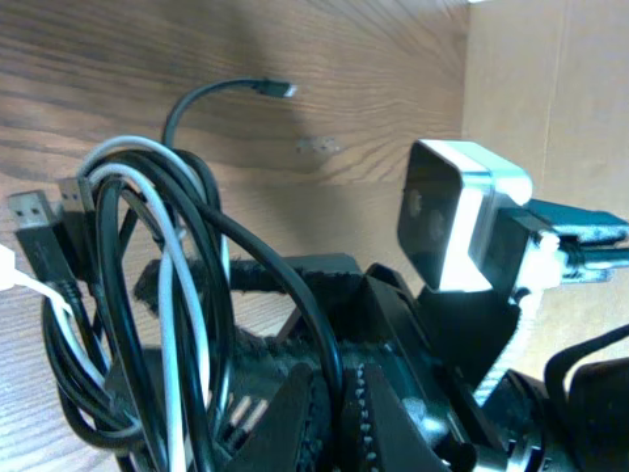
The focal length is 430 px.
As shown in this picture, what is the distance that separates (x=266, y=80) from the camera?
408 millimetres

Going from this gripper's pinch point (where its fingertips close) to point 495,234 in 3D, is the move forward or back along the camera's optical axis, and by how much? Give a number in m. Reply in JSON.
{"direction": "forward", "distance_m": 0.027}

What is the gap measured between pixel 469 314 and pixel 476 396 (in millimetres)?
28

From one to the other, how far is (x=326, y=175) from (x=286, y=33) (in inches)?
6.31

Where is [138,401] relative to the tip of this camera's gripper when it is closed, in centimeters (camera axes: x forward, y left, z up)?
(1.6, 4.9, -0.9)

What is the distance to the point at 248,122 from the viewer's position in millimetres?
399

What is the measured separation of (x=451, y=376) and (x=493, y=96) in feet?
2.69

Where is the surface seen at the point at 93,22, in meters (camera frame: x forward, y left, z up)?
(0.280, 0.142, 0.137)

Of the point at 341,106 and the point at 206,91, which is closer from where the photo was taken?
the point at 206,91

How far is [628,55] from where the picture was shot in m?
0.69

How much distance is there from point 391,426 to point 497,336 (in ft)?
0.29

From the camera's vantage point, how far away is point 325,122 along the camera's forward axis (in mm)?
495

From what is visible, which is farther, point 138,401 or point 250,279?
point 250,279

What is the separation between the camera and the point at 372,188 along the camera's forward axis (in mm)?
604

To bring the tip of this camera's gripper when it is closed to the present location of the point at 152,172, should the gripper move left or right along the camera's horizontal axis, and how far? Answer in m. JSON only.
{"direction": "left", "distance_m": 0.052}

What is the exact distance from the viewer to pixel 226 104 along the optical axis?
1.230ft

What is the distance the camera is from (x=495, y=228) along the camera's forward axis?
122mm

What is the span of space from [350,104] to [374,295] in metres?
0.41

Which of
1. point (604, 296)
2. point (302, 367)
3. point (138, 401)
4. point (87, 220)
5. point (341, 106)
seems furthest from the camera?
point (604, 296)

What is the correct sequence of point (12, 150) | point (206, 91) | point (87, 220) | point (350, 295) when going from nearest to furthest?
1. point (87, 220)
2. point (350, 295)
3. point (12, 150)
4. point (206, 91)

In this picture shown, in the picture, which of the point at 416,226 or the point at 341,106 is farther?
the point at 341,106

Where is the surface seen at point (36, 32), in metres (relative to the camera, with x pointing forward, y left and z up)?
(0.256, 0.163, 0.119)

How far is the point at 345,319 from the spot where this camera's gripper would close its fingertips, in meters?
0.08

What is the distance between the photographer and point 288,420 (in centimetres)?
6.8

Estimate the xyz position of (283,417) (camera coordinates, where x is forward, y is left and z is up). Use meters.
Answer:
(0.068, 0.005, -0.029)

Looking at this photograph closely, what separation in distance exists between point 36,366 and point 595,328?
846 millimetres

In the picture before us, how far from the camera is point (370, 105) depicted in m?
0.57
